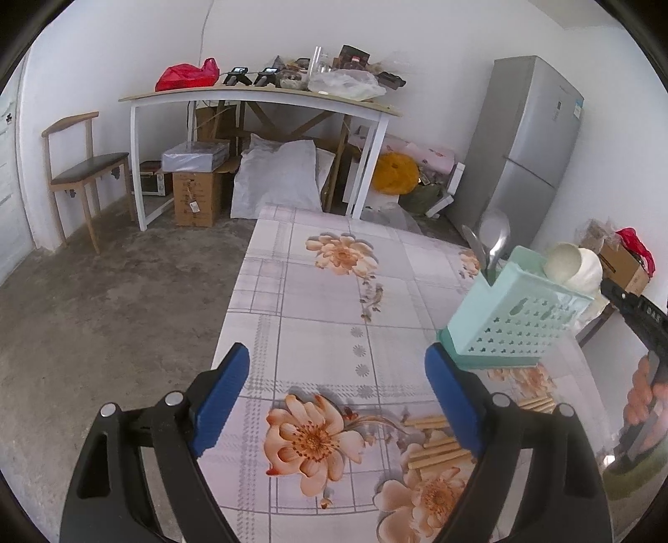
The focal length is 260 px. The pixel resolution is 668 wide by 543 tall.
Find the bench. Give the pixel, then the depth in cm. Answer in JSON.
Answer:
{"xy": [317, 300], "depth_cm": 33.1}

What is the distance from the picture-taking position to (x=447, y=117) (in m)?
1.737

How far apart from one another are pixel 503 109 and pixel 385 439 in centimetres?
224.4

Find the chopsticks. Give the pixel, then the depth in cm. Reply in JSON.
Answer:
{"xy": [434, 447], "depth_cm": 20.3}

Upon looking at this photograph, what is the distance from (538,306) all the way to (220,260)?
117.1 centimetres

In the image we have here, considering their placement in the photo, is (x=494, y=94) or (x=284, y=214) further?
(x=494, y=94)

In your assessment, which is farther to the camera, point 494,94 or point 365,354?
point 494,94

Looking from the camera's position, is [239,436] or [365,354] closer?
[239,436]

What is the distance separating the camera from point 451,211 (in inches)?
82.10

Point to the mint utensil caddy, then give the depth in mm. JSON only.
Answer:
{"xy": [513, 317], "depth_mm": 235}

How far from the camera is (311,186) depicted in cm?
145.3

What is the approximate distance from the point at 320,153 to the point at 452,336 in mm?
1416

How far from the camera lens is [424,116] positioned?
176.1 cm

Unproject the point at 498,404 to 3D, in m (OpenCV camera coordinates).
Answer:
(0.053, 0.040, 0.064)

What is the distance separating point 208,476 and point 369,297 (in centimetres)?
29.5

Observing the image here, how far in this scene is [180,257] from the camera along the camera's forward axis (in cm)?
105.7

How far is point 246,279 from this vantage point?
330 mm

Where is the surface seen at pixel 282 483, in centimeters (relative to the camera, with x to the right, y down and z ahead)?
(-4.2, 16.2, 15.6)

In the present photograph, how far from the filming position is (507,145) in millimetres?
1341

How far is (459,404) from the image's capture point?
7.3 centimetres
